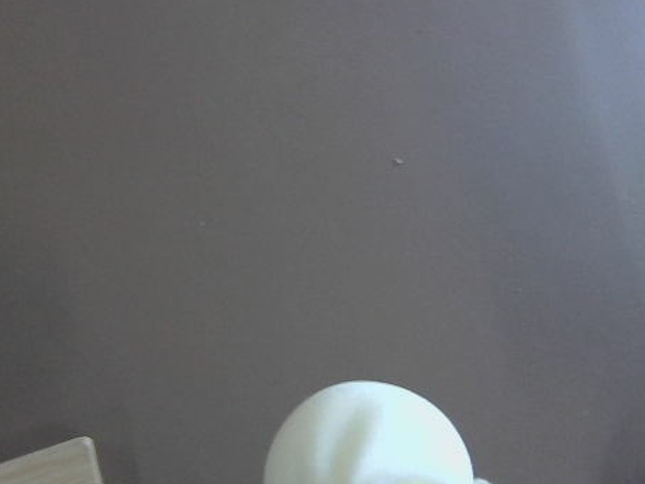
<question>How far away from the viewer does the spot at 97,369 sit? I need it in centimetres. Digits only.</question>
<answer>26.9</answer>
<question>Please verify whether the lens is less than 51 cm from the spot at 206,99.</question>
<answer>yes</answer>
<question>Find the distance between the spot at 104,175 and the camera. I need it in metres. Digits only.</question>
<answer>0.286</answer>
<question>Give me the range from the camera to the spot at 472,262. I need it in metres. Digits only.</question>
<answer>0.341</answer>
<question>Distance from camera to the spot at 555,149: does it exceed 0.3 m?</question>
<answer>yes</answer>
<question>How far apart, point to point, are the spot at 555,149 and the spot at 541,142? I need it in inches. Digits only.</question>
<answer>0.4</answer>
